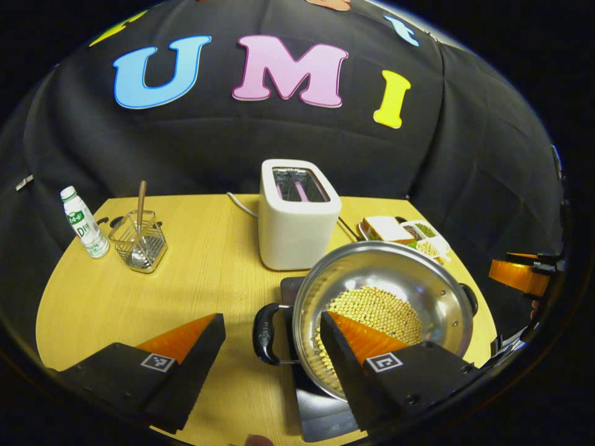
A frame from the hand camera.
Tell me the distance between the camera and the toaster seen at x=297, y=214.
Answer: 278 mm
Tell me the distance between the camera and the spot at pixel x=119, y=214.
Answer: 433 mm
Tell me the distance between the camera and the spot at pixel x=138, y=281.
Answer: 284 mm
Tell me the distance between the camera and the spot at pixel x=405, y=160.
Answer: 724 mm
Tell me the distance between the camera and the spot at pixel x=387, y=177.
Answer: 761 mm
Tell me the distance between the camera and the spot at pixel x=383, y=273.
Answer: 287 mm
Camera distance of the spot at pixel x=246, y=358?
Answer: 220 mm
